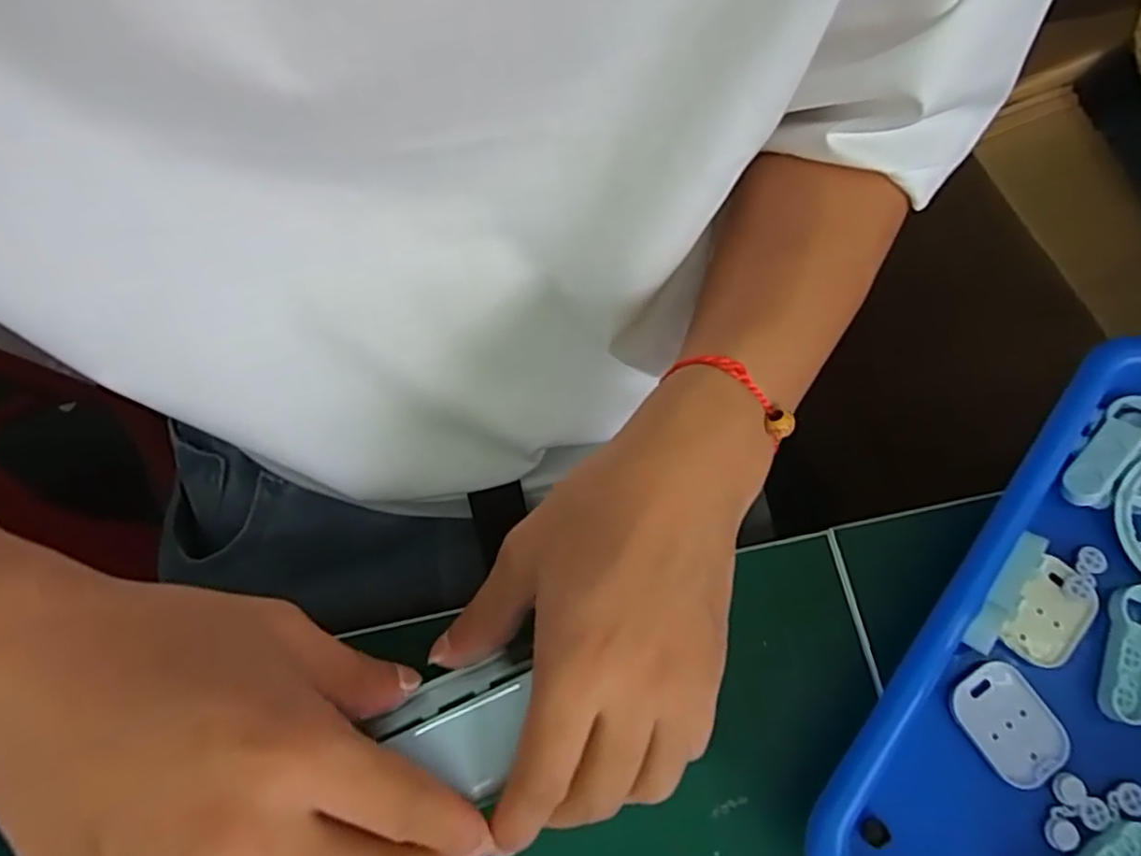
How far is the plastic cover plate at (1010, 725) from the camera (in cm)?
24.9
